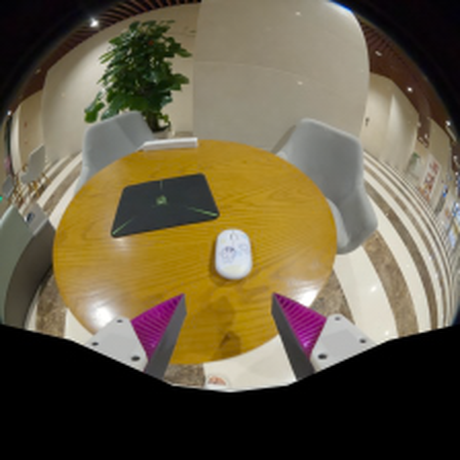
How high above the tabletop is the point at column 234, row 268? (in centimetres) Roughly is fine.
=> approx. 3 centimeters
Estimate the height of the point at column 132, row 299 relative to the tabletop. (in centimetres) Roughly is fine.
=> approx. 0 centimeters
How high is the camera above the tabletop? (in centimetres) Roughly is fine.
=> approx. 26 centimeters
